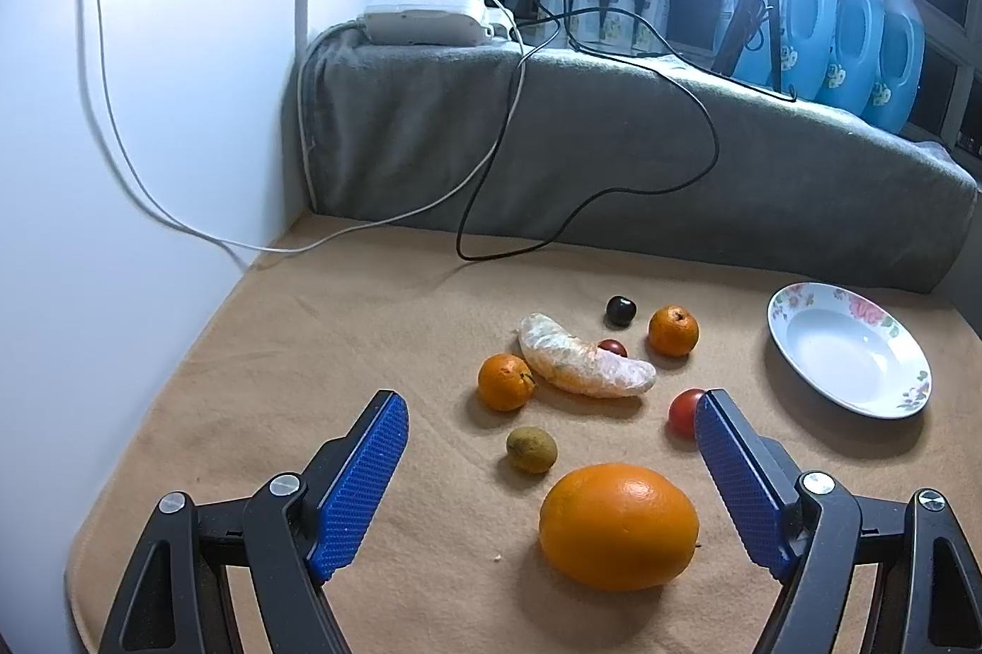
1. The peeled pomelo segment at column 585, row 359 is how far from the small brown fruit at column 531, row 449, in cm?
Looks like 8.1 centimeters.
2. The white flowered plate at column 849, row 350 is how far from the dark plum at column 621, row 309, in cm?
Looks like 23.3 centimeters.
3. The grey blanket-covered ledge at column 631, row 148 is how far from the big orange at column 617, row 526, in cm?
Looks like 33.2 centimeters.
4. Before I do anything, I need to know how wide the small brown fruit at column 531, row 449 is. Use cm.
2.9 centimeters wide.
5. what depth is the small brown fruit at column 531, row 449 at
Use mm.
I'd estimate 232 millimeters.
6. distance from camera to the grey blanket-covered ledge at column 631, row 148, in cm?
Maybe 39.7 centimeters.
